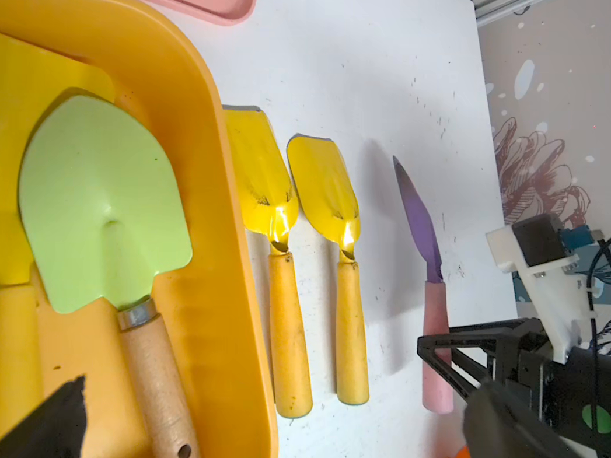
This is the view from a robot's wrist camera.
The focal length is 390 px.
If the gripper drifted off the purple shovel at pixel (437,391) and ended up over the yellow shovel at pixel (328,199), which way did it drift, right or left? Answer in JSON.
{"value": "left"}
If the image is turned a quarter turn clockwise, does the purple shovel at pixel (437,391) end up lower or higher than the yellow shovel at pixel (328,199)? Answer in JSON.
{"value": "lower"}
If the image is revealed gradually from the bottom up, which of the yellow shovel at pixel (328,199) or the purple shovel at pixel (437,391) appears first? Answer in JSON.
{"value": "the purple shovel"}
